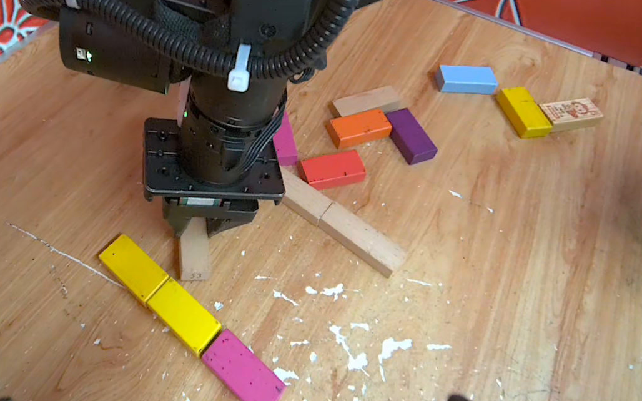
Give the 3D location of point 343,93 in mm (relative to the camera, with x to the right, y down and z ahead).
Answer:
(21, -120, 511)

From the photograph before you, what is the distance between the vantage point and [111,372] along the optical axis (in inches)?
11.95

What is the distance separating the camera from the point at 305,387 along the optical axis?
1.089 ft

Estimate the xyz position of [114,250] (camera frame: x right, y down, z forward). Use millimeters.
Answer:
(-180, 41, 340)

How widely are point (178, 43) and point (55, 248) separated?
0.258 meters

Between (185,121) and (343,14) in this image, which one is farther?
(185,121)

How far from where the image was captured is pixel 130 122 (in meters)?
0.431

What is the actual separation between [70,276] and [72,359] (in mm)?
68

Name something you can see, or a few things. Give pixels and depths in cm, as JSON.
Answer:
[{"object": "printed block", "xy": [572, 115], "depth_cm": 52.6}, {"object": "orange block", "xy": [357, 128], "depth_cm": 46.6}, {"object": "light blue block", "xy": [466, 78], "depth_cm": 53.6}, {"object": "red block", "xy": [332, 168], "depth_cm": 43.0}, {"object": "purple block", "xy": [410, 134], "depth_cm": 47.4}]

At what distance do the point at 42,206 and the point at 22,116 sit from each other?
0.407ft

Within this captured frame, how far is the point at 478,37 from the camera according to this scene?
0.609 m

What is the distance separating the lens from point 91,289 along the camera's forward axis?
13.06 inches

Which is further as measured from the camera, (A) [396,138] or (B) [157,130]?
(A) [396,138]

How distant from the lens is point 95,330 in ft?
1.036

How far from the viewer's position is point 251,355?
322mm

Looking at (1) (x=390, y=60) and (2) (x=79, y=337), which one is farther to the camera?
(1) (x=390, y=60)

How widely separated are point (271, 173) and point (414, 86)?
0.290 metres

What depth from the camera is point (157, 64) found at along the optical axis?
20.8cm
